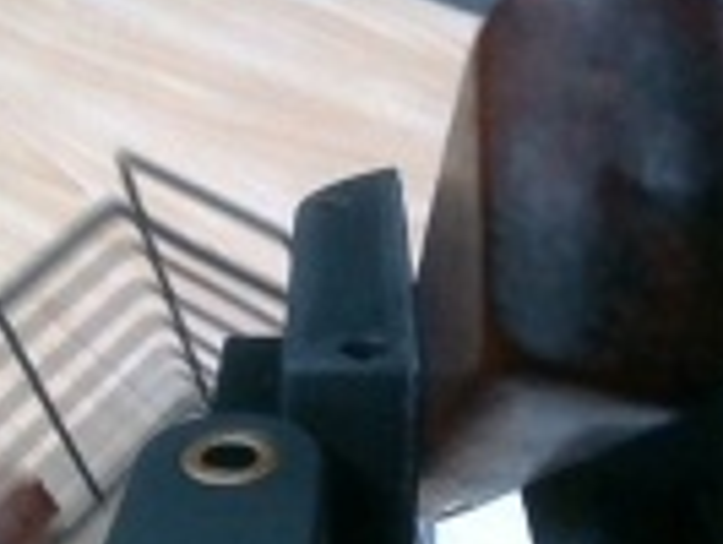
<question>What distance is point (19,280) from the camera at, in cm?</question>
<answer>30.7</answer>
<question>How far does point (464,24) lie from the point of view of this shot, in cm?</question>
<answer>58.2</answer>
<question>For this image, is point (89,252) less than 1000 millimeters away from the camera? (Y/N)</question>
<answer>Y.</answer>
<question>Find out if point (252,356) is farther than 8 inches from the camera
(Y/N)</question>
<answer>N.</answer>
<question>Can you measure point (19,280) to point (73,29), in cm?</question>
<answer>34.8</answer>
